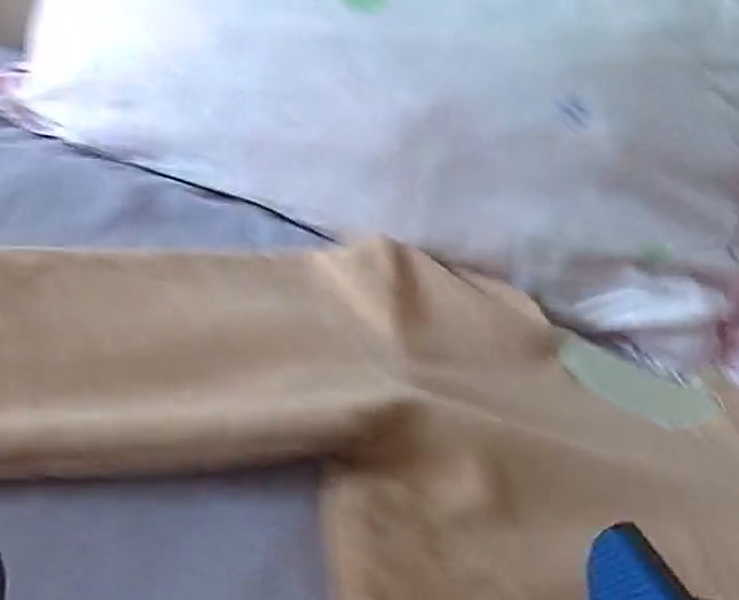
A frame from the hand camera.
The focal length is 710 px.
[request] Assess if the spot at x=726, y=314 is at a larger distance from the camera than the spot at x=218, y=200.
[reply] Yep
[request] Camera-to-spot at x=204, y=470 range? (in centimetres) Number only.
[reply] 22.7
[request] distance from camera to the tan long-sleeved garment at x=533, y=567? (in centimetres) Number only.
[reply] 25.0
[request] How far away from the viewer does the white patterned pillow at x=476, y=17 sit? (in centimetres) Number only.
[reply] 35.4
